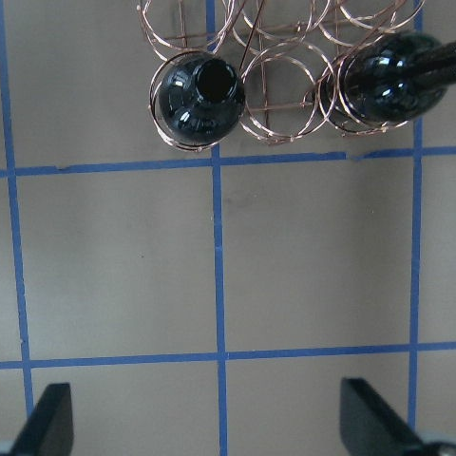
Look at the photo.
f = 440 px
gripper advance to level with the bottle at (200, 94) ... 4.6 inches
